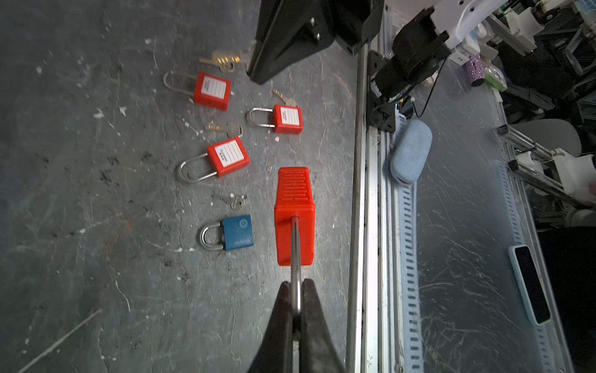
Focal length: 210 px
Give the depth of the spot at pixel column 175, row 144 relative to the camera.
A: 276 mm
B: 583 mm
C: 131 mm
A: 276 mm

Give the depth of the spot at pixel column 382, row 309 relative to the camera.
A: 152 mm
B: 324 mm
B: 324 mm

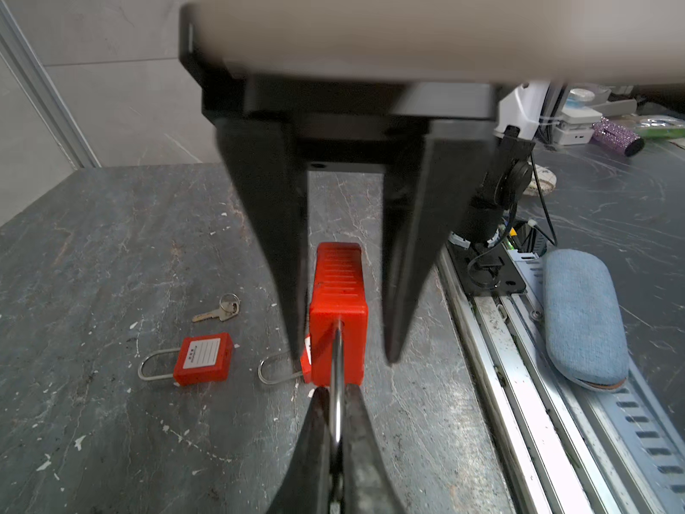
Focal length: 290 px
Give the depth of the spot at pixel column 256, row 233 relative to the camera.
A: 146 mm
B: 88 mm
B: 88 mm

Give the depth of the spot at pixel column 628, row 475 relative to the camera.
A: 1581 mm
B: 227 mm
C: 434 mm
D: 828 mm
B: 227 mm

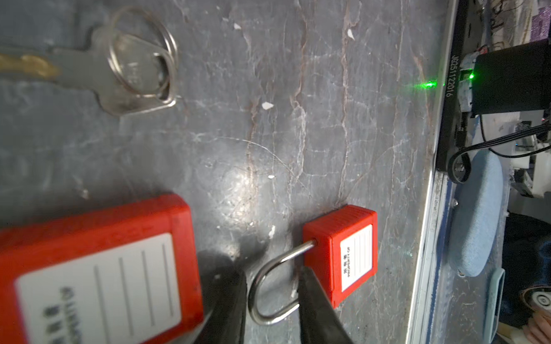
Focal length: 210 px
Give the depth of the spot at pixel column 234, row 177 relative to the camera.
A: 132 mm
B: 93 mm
B: 93 mm

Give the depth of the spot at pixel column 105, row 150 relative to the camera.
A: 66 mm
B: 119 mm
A: 66 mm

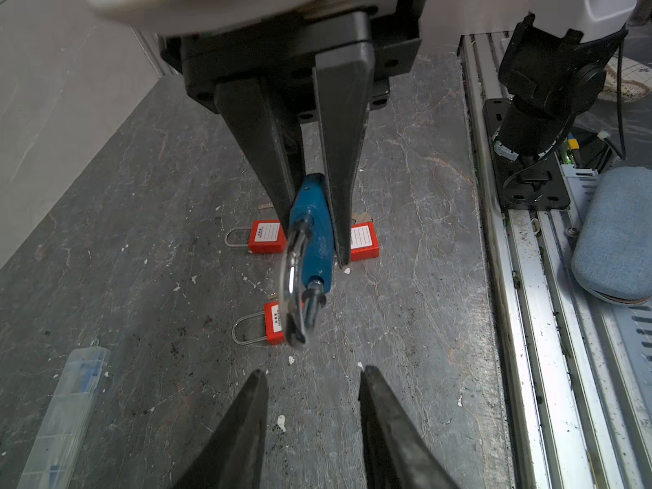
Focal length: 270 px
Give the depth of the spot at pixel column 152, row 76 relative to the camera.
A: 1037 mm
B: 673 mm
B: 673 mm

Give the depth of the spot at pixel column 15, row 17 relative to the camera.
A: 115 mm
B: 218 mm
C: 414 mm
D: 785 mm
C: 414 mm

